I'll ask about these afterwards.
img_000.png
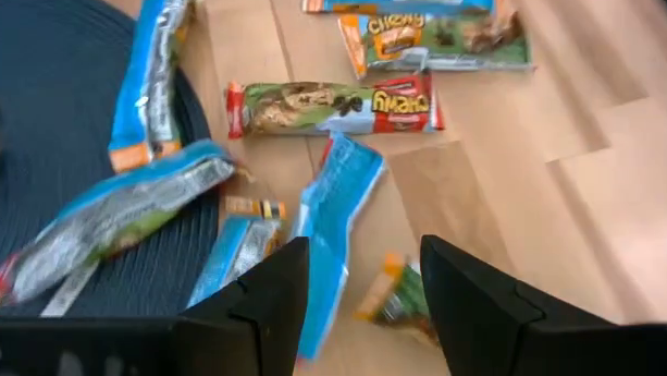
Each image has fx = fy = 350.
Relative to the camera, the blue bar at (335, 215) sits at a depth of 6.6 inches.
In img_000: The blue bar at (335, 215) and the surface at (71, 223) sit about 4.7 inches from each other.
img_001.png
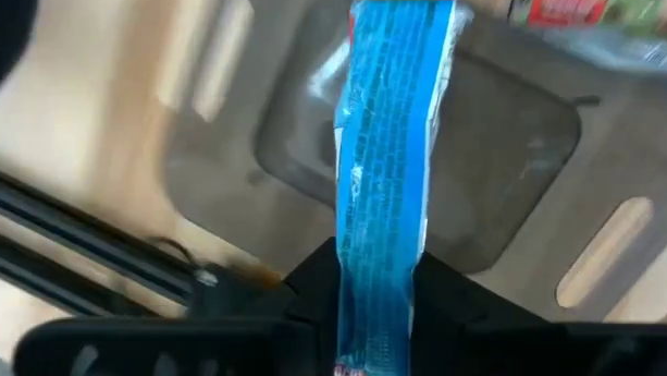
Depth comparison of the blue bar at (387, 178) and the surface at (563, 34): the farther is the surface at (563, 34).
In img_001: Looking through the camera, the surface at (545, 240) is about 8.5 inches away.
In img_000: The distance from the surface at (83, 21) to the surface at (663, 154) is 15.0 inches.
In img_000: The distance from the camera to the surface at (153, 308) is 6.7 inches.
